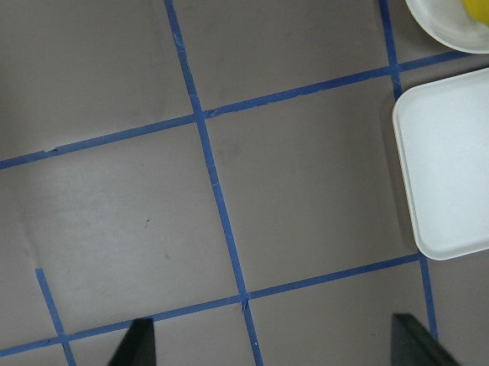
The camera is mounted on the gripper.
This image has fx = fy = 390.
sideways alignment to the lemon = 10 inches right
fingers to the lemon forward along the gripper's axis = 11 inches
